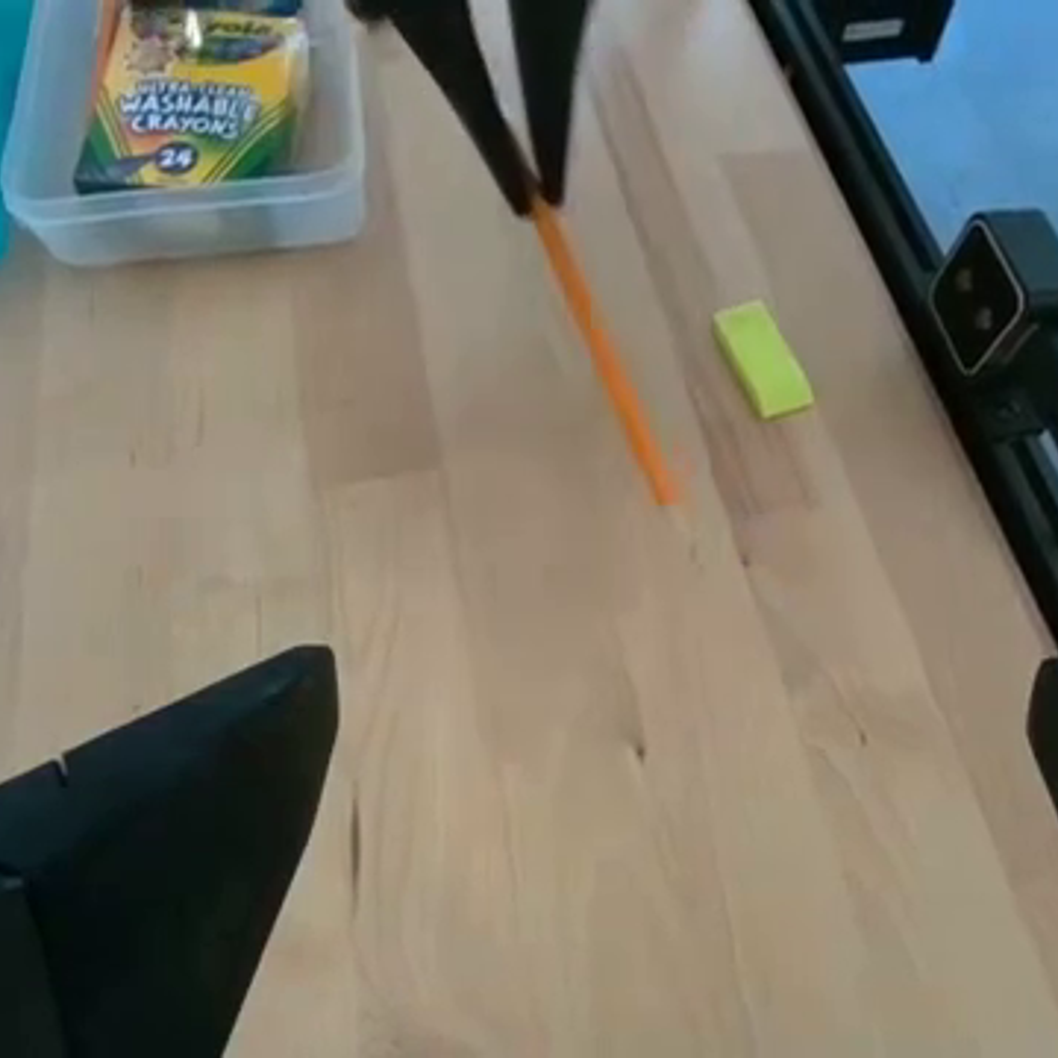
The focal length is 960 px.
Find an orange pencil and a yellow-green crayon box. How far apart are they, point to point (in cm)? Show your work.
Orange pencil: pixel (621, 392), depth ≈ 35.3 cm
Yellow-green crayon box: pixel (201, 89), depth ≈ 37.1 cm
Gap across the image ≈ 20.5 cm
Depth gap = 37.1 - 35.3 = 1.8 cm
Distance = sqrt(gap across the image^2 + depth gap^2) = sqrt(20.5^2 + 1.8^2) = 20.6 cm
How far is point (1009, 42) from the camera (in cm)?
178.8
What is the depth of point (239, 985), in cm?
8.6
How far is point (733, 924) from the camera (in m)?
0.269
